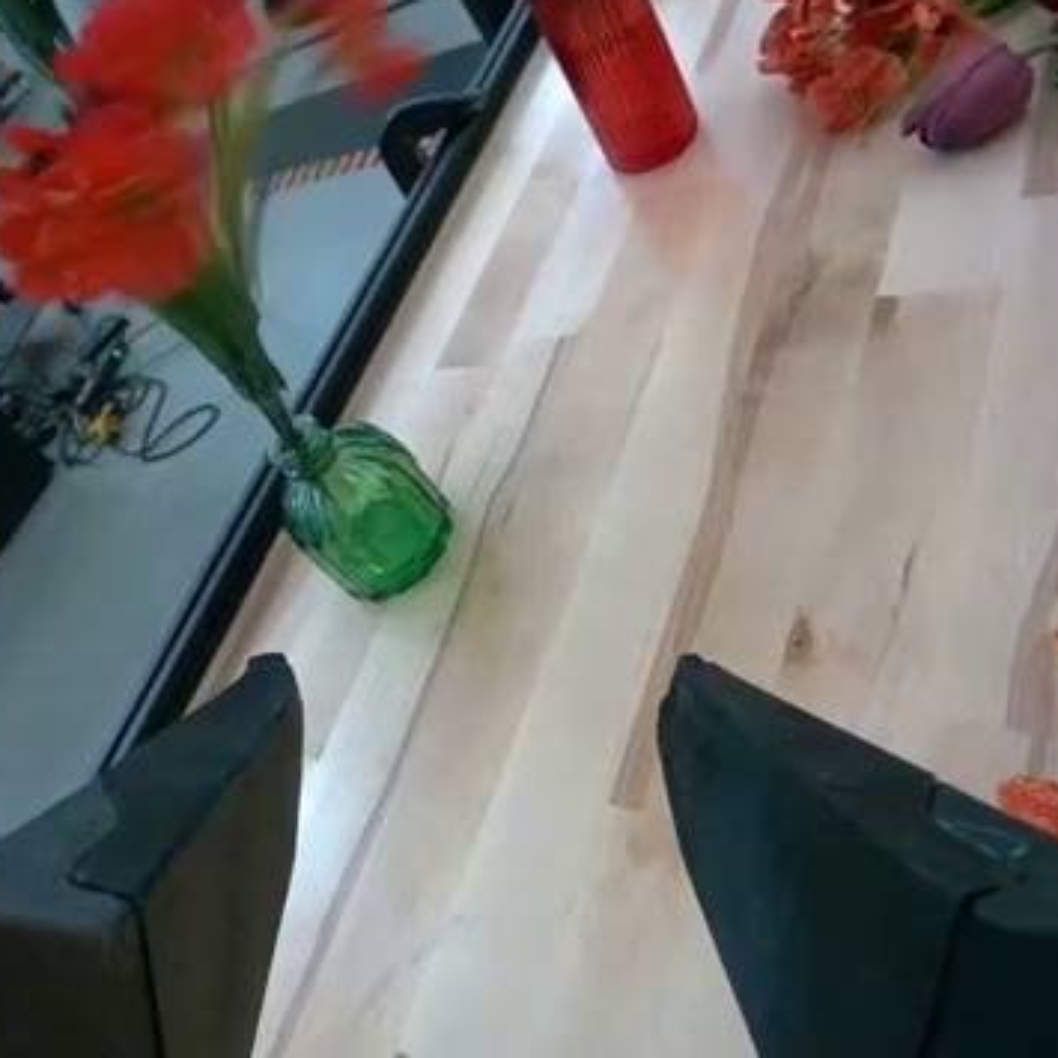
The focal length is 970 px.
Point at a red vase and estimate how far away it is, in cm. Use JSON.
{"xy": [636, 58], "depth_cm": 47.3}
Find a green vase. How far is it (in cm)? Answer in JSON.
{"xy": [365, 508], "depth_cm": 41.2}
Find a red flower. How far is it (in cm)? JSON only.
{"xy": [159, 55], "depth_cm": 23.8}
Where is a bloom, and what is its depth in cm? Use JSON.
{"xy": [973, 99], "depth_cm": 38.0}
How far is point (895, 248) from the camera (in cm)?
38.7
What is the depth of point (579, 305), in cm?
48.1
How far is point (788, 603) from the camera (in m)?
0.33
